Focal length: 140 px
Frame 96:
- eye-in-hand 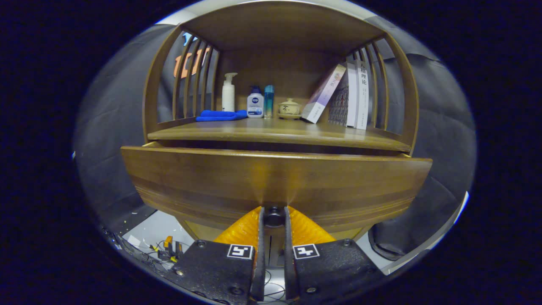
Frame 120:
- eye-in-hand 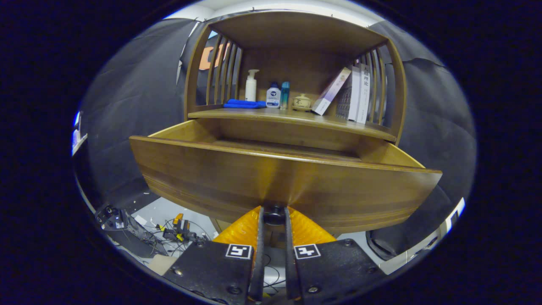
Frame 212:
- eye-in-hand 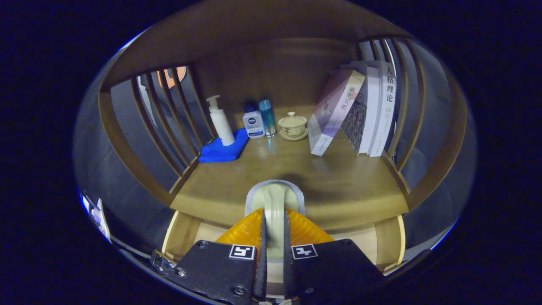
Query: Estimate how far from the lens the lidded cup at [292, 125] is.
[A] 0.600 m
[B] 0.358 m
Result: B
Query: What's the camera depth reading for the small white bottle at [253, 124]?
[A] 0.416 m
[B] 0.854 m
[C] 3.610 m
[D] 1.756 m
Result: A
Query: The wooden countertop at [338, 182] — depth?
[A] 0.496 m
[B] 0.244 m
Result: B
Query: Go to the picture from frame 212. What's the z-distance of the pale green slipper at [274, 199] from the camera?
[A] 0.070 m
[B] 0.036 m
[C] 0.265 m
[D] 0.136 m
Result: D
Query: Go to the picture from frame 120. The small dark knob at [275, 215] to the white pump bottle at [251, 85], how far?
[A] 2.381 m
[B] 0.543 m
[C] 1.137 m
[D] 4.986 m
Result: B
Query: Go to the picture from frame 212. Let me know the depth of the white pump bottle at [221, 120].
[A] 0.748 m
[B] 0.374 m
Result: B
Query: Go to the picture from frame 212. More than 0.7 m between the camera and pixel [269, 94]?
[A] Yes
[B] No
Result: B
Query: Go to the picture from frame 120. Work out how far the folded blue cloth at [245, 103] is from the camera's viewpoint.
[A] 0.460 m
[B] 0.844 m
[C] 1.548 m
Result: A
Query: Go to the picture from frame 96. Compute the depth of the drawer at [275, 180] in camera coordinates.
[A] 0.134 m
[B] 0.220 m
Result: A
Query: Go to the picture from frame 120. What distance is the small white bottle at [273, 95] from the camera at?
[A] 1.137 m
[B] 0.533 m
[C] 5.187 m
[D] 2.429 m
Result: B
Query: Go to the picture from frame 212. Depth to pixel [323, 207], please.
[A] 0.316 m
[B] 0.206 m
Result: B
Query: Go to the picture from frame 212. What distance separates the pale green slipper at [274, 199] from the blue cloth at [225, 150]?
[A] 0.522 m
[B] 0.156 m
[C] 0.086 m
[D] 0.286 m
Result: D
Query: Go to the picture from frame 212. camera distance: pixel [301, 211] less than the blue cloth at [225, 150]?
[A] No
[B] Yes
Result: B
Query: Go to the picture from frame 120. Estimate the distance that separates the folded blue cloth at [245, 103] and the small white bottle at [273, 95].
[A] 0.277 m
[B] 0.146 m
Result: B
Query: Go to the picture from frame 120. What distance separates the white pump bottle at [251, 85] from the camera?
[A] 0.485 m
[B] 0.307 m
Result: A
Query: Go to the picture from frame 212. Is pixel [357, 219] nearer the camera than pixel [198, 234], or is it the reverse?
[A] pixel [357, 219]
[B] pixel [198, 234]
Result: A
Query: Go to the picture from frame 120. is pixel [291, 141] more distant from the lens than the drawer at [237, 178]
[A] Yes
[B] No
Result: A
